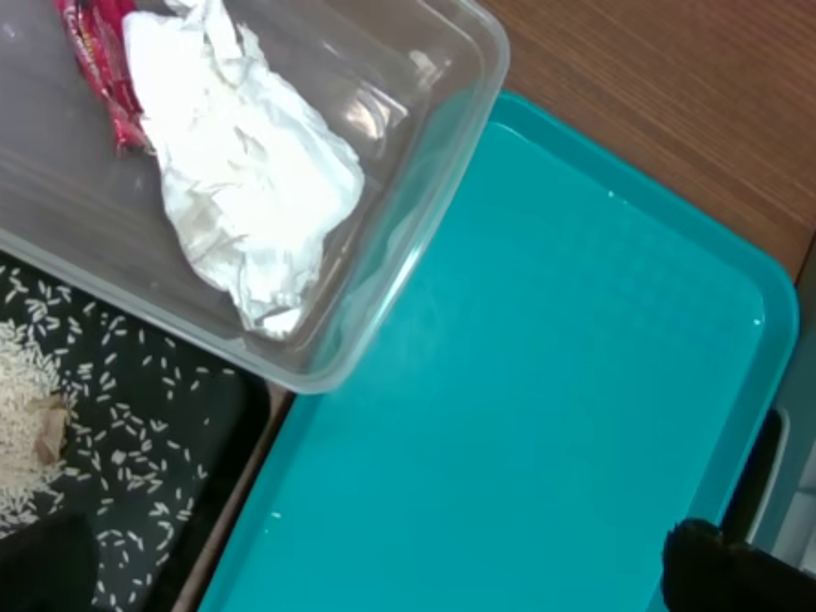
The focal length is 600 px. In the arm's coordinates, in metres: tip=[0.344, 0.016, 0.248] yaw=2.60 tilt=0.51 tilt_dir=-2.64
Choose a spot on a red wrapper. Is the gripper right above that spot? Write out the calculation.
Red wrapper: at (114, 92)
Spot straight below the gripper: (263, 381)
Offset right in the picture: about -0.073 m
Offset up in the picture: about 0.142 m
Picture right, in the arm's axes = (cos(yaw), sin(yaw)) = (cos(2.60), sin(2.60)) = (-0.857, 0.516)
Picture up, in the arm's axes = (-sin(yaw), cos(yaw)) = (-0.516, -0.857)
Move = offset right * picture right + offset up * picture up = -0.073 * (-0.857, 0.516) + 0.142 * (-0.516, -0.857) = (-0.011, -0.159) m
New position = tip + move = (0.344, 0.016) + (-0.011, -0.159) = (0.333, -0.143) m
Distance to move = sqrt((-0.011)^2 + (-0.159)^2) = 0.159 m
Lined up (within 0.02 m)? 0.159 >= 0.02, so no
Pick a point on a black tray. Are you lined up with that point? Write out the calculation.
Black tray: at (217, 413)
Spot straight below the gripper: (263, 381)
Offset right in the picture: about -0.026 m
Offset up in the picture: about -0.018 m
Picture right, in the arm's axes = (cos(yaw), sin(yaw)) = (cos(2.60), sin(2.60)) = (-0.857, 0.516)
Picture up, in the arm's axes = (-sin(yaw), cos(yaw)) = (-0.516, -0.857)
Move = offset right * picture right + offset up * picture up = -0.026 * (-0.857, 0.516) + (-0.018) * (-0.516, -0.857) = (0.032, 0.002) m
New position = tip + move = (0.344, 0.016) + (0.032, 0.002) = (0.376, 0.018) m
Distance to move = sqrt(0.032^2 + 0.002^2) = 0.032 m
Lined up (within 0.02 m)? 0.032 >= 0.02, so no
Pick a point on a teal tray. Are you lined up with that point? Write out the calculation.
Teal tray: at (477, 486)
Spot straight below the gripper: (263, 381)
Offset right in the picture: about 0.133 m
Offset up in the picture: about -0.070 m
Picture right, in the arm's axes = (cos(yaw), sin(yaw)) = (cos(2.60), sin(2.60)) = (-0.857, 0.516)
Picture up, in the arm's axes = (-sin(yaw), cos(yaw)) = (-0.516, -0.857)
Move = offset right * picture right + offset up * picture up = 0.133 * (-0.857, 0.516) + (-0.070) * (-0.516, -0.857) = (-0.078, 0.129) m
New position = tip + move = (0.344, 0.016) + (-0.078, 0.129) = (0.266, 0.145) m
Distance to move = sqrt((-0.078)^2 + 0.129^2) = 0.151 m
Lined up (within 0.02 m)? 0.151 >= 0.02, so no
